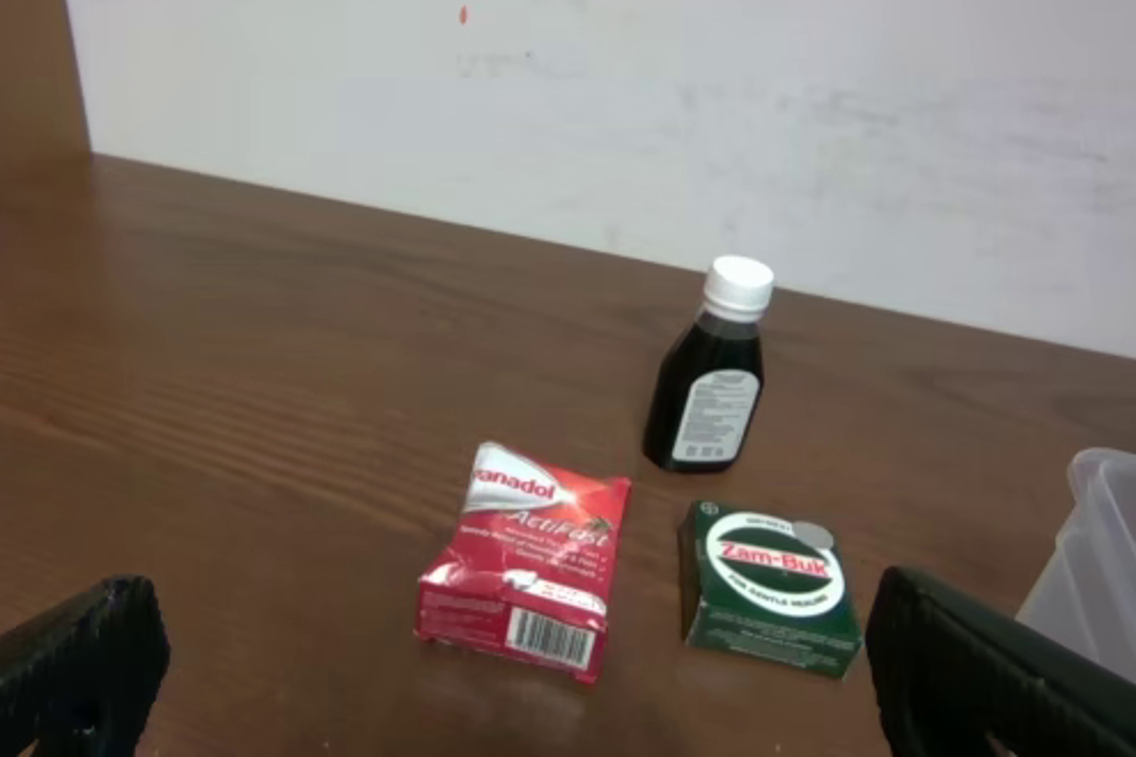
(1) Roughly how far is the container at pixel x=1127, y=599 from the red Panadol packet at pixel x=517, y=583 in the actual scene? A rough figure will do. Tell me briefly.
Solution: Approximately 7 inches.
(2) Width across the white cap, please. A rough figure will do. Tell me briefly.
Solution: Somewhere near 1 inch.
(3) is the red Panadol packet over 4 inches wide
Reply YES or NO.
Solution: NO
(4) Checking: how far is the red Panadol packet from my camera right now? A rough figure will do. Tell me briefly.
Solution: 11 inches from the camera.
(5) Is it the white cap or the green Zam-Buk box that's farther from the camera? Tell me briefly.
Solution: The white cap lies farther out.
